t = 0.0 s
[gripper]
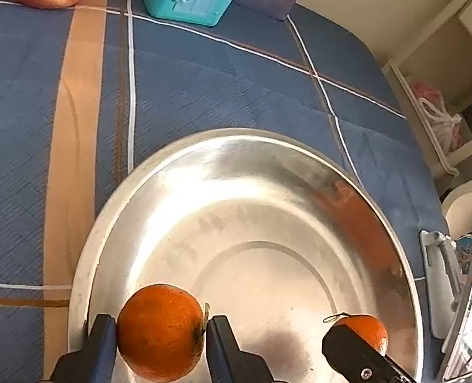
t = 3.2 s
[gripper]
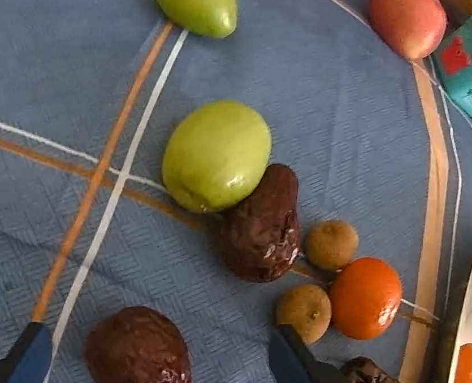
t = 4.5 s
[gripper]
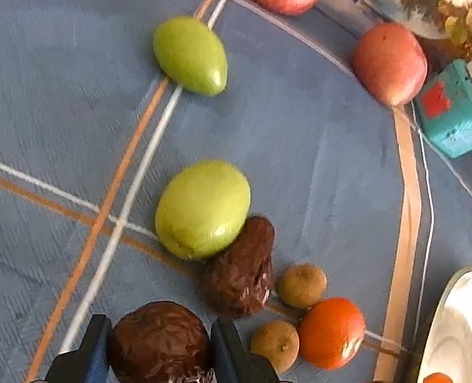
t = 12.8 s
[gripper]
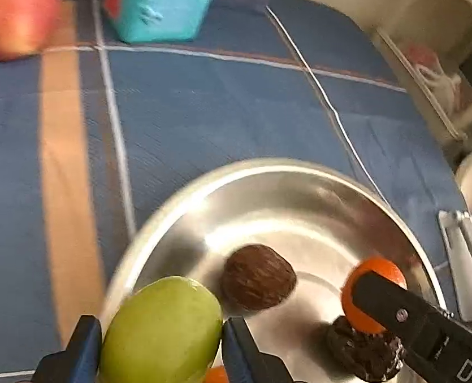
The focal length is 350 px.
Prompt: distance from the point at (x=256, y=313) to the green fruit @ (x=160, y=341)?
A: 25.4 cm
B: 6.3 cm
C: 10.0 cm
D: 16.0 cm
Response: C

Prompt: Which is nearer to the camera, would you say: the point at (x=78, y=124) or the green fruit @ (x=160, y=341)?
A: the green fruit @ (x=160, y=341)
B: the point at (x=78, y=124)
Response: A

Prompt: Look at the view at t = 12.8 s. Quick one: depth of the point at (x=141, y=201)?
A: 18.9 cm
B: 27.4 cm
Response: A

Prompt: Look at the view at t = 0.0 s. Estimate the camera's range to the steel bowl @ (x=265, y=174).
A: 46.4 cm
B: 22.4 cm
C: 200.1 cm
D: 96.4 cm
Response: B

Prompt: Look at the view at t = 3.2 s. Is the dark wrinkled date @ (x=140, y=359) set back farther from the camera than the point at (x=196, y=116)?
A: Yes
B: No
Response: B

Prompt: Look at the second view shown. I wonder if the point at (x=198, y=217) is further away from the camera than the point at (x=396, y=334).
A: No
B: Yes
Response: A

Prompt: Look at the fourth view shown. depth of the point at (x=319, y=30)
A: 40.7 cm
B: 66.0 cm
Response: A

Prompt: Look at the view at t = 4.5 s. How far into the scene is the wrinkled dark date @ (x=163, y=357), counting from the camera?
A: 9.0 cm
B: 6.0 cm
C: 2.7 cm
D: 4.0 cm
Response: A

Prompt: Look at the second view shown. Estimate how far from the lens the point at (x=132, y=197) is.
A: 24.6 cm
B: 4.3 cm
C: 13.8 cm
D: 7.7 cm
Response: C

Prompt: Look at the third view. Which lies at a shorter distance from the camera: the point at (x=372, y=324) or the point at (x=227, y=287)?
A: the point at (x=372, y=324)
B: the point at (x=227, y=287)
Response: B

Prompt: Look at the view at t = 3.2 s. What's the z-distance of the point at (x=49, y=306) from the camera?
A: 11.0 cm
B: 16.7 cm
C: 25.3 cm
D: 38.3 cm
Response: A

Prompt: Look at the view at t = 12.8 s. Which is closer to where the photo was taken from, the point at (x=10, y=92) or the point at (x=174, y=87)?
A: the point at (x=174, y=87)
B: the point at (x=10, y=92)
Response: B

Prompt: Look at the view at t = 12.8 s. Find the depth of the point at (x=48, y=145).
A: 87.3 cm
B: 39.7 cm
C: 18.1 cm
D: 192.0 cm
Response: C

